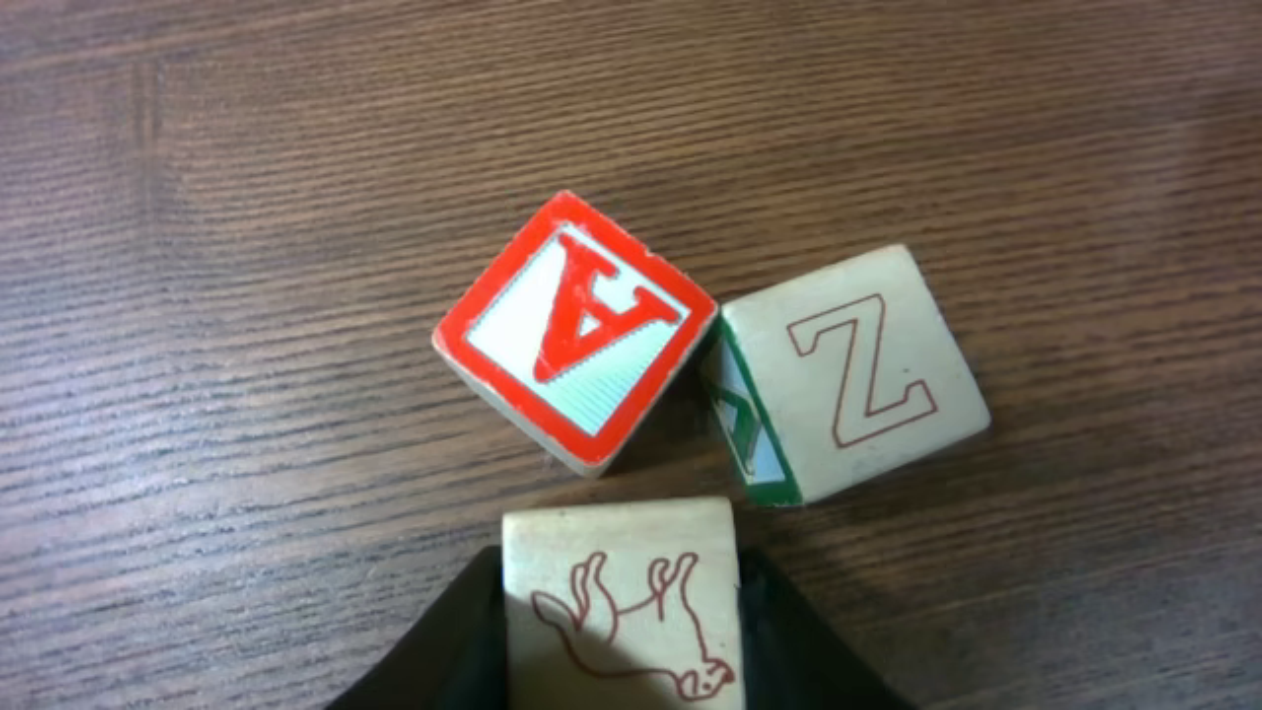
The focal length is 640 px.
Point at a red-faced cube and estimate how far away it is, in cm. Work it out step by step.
Pixel: (566, 336)
Endpoints: (507, 414), (642, 245)
Apparent size = sqrt((642 - 507)^2 + (414 - 245)^2) = 216 px
Physical size: about 3.1 cm
Distance = focal length * physical size / apparent size = 640 * 3.1 / 216 = 9.2 cm
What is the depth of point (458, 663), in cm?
6.3
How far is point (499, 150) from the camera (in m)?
0.128
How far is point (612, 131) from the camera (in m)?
0.131
